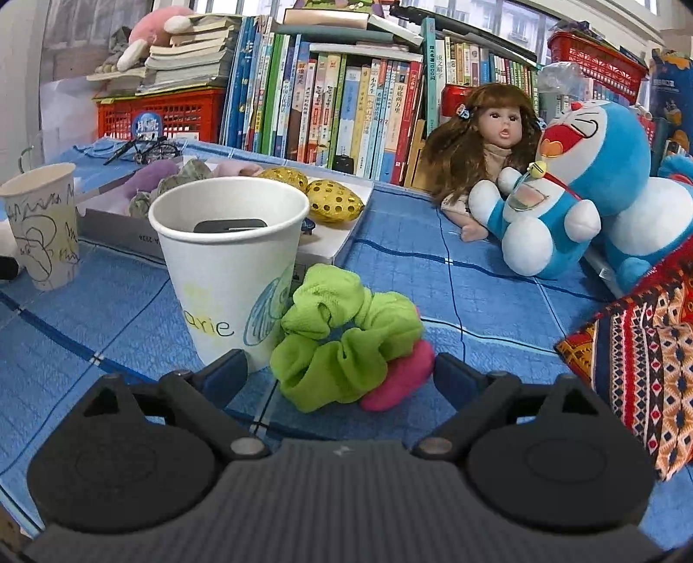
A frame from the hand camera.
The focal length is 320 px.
Query: i need the depth for pixel (451, 239)
Measure in cm. Format: JSON
Result: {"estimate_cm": 37.8}
Query: distance pixel (355, 337) and pixel (429, 295)
Measure in cm. Format: JSON
Result: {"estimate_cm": 14.9}
Query: What's the depth of pixel (151, 129) in this frame in cm? Format: JSON
Result: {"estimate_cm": 55.8}
Query: I want the one farther from the camera, pixel (450, 231) or pixel (355, 337). Format: JSON
Result: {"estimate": "pixel (450, 231)"}
